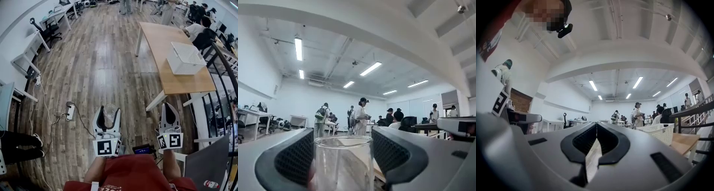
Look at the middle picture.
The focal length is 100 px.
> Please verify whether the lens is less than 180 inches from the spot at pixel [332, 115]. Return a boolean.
False
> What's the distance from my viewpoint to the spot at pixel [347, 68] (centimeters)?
~523.8 centimeters.
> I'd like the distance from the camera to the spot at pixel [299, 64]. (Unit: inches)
~177.7 inches.
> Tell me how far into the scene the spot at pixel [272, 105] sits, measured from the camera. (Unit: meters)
~4.667 meters.
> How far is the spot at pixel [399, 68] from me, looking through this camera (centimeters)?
~499.0 centimeters.
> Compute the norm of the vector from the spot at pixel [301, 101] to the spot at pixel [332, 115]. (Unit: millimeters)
~2080 millimeters.
